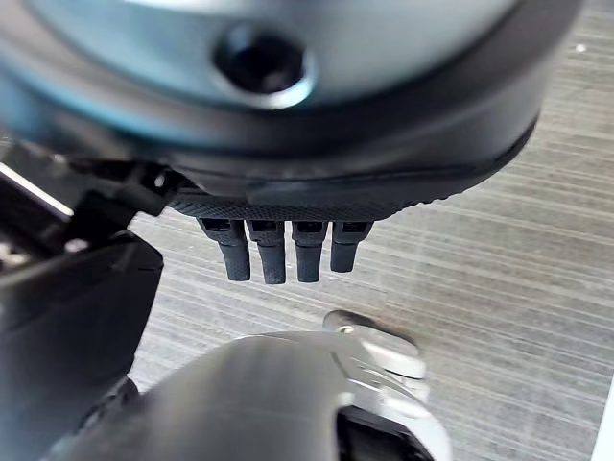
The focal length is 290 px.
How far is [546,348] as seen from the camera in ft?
1.797

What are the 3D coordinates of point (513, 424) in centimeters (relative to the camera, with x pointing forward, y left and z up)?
(56.6, -40.7, -36.2)

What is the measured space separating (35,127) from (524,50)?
0.097 meters

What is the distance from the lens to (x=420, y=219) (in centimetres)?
60.4

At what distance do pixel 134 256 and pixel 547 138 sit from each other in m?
0.704

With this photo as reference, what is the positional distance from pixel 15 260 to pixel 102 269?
2.1cm

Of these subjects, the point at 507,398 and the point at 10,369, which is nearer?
the point at 10,369

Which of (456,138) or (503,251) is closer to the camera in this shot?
(456,138)

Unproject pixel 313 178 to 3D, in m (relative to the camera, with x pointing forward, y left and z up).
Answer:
(0.068, -0.002, 0.015)

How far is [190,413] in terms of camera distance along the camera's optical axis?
85mm

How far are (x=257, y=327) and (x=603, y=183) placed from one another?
0.764 m

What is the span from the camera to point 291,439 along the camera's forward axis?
3.18 inches

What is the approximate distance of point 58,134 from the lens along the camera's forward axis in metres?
0.062

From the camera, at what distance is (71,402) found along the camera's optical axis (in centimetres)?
10.2

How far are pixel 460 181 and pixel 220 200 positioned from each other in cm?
6.3

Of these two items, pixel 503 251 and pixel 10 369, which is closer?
pixel 10 369

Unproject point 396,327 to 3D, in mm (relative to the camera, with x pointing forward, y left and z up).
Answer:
(622, -194, -186)

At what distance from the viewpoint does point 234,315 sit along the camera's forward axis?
2.458 feet

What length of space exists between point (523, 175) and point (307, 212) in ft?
2.072

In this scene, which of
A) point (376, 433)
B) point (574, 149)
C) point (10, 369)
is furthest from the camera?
point (574, 149)

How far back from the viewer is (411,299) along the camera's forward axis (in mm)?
611

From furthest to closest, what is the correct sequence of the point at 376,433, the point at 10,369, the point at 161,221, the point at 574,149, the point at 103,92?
the point at 161,221
the point at 574,149
the point at 376,433
the point at 10,369
the point at 103,92

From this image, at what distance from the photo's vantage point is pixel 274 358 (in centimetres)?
11.4
